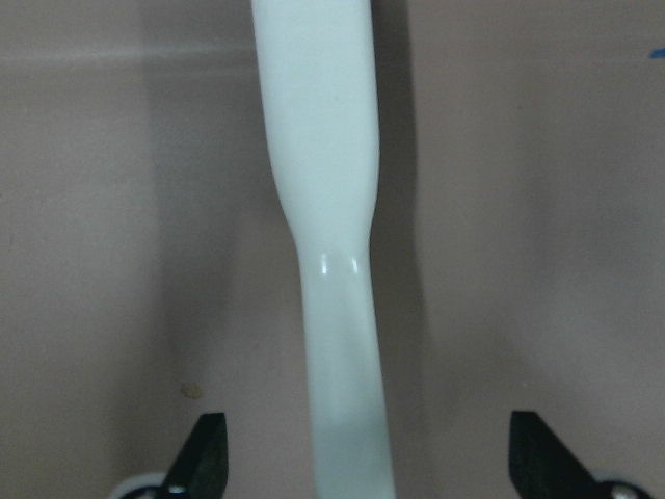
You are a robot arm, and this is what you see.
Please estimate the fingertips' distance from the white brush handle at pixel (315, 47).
The white brush handle at pixel (315, 47) is located 5.0 in from the end effector's fingertips.
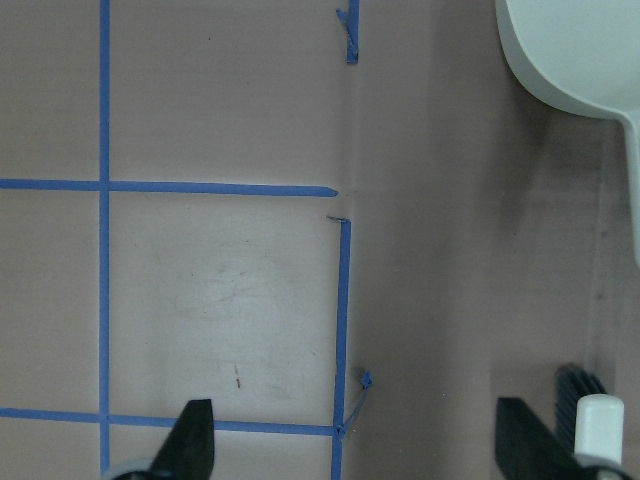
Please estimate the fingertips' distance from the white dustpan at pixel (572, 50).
The white dustpan at pixel (572, 50) is located 16.5 in from the end effector's fingertips.
